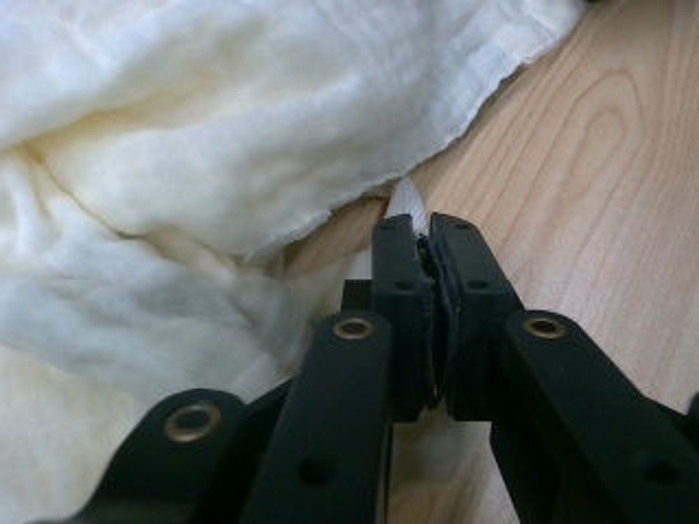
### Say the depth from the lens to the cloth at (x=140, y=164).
99 millimeters

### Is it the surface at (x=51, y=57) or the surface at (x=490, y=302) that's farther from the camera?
The surface at (x=51, y=57)

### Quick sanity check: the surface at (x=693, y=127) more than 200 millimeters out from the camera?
No

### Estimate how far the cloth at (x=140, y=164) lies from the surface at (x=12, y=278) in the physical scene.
35 millimeters

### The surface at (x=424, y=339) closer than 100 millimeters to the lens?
Yes

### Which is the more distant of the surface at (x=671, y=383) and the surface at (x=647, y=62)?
The surface at (x=647, y=62)

